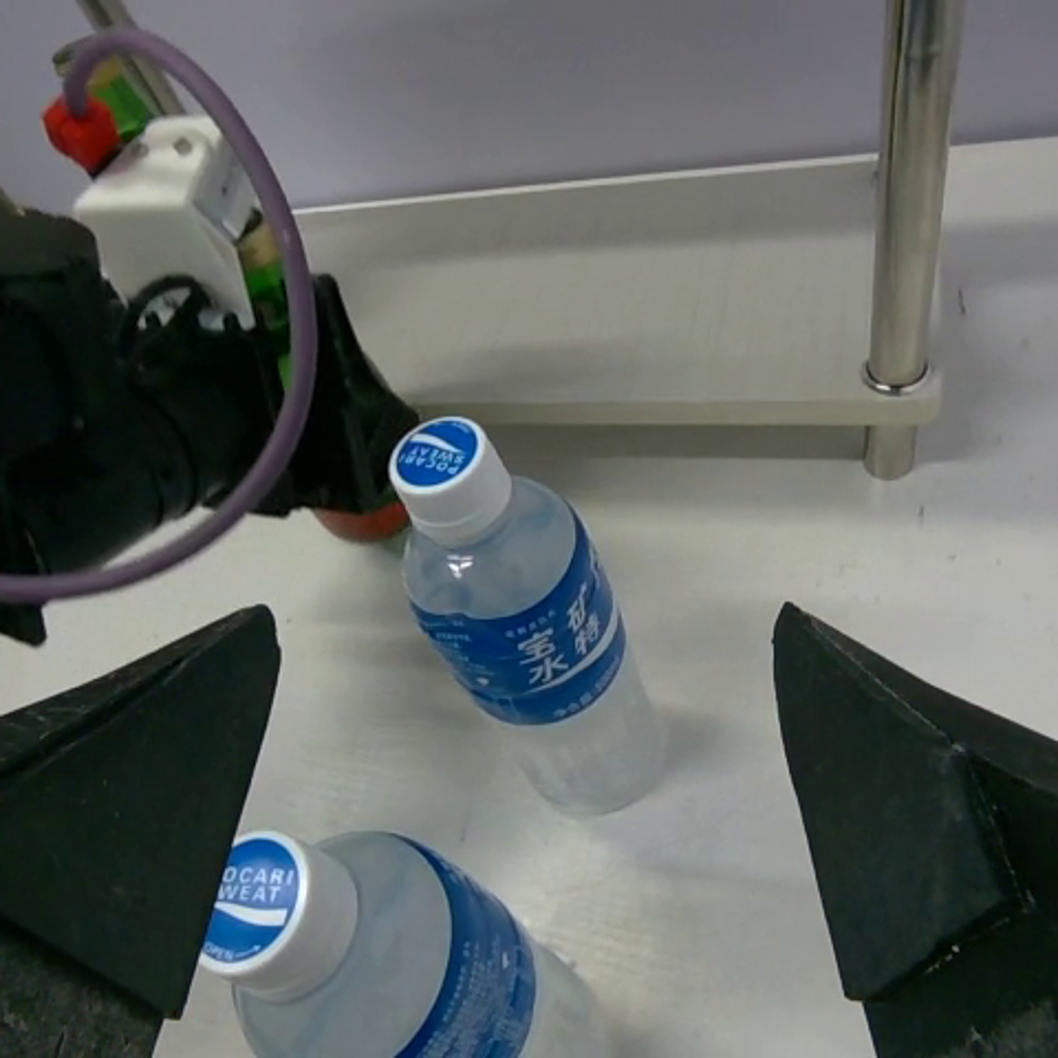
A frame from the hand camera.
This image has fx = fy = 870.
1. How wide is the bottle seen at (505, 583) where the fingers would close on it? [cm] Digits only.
6
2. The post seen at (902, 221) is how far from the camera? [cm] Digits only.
33
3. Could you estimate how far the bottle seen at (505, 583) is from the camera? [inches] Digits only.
10
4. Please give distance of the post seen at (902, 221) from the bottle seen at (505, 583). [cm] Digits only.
22
